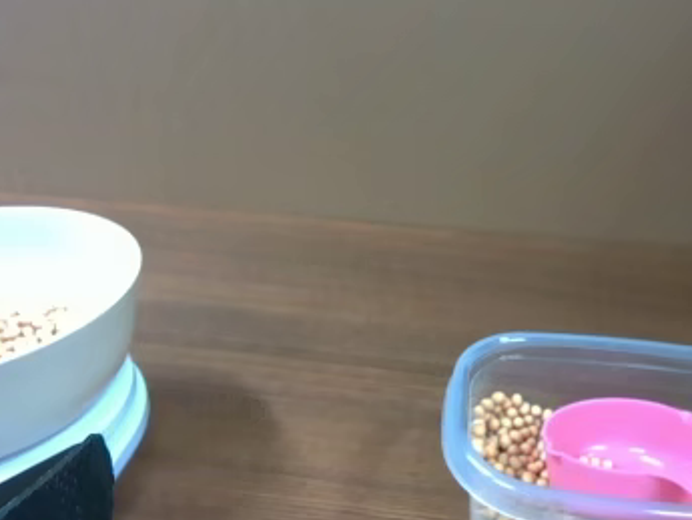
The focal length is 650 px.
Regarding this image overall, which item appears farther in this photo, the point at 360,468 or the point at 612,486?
the point at 360,468

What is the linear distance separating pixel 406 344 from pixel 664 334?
0.19m

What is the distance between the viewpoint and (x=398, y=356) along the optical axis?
0.44m

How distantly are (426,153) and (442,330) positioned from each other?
200 millimetres

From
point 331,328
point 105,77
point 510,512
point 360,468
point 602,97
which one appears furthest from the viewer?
point 105,77

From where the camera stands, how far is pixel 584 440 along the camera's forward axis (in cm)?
31.2

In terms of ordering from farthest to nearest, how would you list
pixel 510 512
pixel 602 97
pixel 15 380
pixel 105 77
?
pixel 105 77, pixel 602 97, pixel 15 380, pixel 510 512

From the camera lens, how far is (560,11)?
52.2cm

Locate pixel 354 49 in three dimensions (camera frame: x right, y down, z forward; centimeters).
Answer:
(0.9, -18.6, 57.1)

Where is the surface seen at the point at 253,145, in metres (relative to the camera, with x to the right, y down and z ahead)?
(-0.085, -0.109, 0.629)

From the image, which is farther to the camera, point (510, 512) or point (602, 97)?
point (602, 97)

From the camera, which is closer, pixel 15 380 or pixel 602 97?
pixel 15 380

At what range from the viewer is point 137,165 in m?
0.66

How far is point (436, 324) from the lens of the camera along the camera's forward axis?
474 mm

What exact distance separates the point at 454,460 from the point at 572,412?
84 millimetres

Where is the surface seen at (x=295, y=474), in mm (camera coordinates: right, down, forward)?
(-25, 112, 348)

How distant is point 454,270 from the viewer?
0.55 meters

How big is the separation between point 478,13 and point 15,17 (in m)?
0.42

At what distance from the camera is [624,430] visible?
0.31m

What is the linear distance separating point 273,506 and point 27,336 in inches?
6.50

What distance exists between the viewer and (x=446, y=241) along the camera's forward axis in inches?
23.57

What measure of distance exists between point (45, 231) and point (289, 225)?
0.26 m

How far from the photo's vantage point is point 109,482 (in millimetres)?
100
